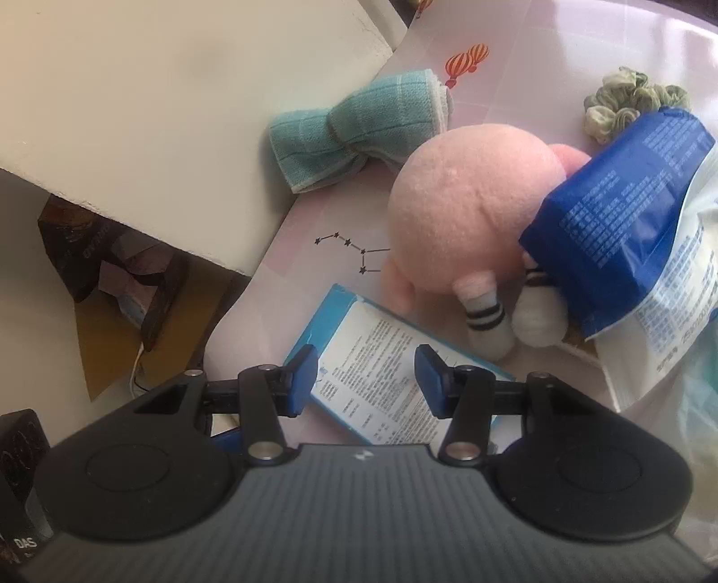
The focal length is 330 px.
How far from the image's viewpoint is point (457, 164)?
14.2cm

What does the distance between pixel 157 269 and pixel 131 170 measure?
35.7 cm

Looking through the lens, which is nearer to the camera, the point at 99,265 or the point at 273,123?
the point at 273,123

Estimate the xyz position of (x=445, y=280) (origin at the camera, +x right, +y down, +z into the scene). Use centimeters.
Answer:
(3.7, 0.3, 15.6)

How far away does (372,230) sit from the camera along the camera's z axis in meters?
0.246

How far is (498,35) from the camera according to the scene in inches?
9.11

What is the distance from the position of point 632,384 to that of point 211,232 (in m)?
0.299

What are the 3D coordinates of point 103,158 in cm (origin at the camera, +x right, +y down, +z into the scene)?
(-17.9, -7.9, 16.6)

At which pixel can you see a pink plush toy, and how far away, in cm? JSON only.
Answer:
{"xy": [467, 224], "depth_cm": 13.9}

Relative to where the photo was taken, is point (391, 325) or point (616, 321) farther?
point (391, 325)

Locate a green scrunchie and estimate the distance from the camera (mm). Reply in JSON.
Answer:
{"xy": [628, 101], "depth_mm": 138}

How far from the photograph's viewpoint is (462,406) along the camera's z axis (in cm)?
7.4

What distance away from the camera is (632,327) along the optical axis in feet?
0.299

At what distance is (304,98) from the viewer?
0.262 metres

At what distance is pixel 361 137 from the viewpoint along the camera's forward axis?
21.9 centimetres

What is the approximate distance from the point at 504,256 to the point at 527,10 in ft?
0.908

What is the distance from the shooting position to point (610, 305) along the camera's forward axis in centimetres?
9.8

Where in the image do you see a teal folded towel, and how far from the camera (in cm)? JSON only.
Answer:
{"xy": [359, 130], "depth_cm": 21.4}

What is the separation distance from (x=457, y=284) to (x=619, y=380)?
0.284 ft

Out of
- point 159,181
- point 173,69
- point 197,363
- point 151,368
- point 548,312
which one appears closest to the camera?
point 548,312
